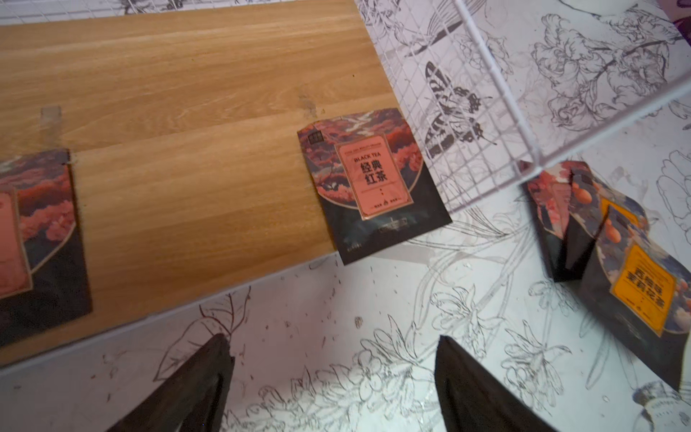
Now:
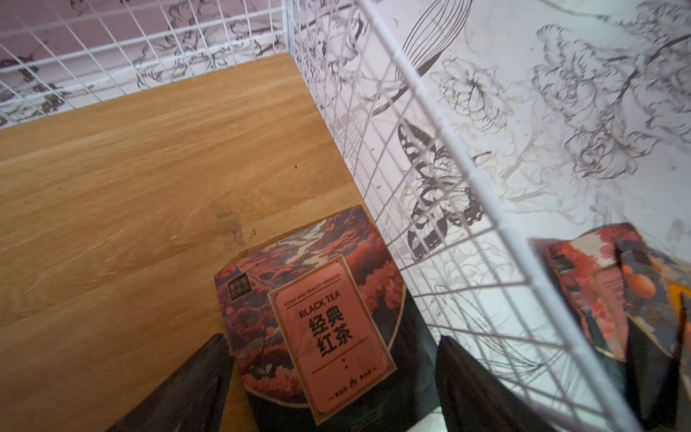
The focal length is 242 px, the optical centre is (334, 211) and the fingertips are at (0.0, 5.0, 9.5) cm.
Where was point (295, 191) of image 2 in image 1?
[352, 91]
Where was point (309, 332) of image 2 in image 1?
[360, 170]
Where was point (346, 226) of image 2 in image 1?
[387, 117]
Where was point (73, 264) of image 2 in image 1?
[204, 108]
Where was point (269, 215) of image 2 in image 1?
[334, 102]
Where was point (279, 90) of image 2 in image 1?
[343, 22]
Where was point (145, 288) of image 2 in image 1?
[252, 130]
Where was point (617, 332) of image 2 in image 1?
[560, 221]
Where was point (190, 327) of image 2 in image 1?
[281, 158]
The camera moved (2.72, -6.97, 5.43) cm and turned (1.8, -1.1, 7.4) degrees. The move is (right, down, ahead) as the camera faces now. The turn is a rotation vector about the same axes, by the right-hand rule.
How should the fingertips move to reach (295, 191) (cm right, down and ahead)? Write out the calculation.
Match in image 1: (352, 91)
Lens distortion: small, but non-square pixels can throw off triangulation
Depth ≈ 13.0 cm
Right of the camera = (x - centre x) · depth / focal length = (295 - 334) · 13.0 / 242 = -2.1 cm
Down from the camera = (y - centre y) · depth / focal length = (191 - 211) · 13.0 / 242 = -1.1 cm
Offset = (right, down, depth) - fingertips = (-2.1, -1.1, 13.0) - (0.0, 5.0, 9.5) = (-2.1, -6.1, 3.5) cm
If I closed now, would that point be between the fingertips? no
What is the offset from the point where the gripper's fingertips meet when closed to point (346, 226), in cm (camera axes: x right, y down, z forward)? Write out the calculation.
Match in image 1: (387, 117)
Lens distortion: small, but non-square pixels can throw off triangulation
Depth ≈ 12.9 cm
Right of the camera = (x - centre x) · depth / focal length = (346 - 334) · 12.9 / 242 = 0.6 cm
Down from the camera = (y - centre y) · depth / focal length = (226 - 211) · 12.9 / 242 = 0.8 cm
Offset = (right, down, depth) - fingertips = (0.6, 0.8, 12.9) - (0.0, 5.0, 9.5) = (0.6, -4.2, 3.4) cm
If I closed now, would that point be between the fingertips? no
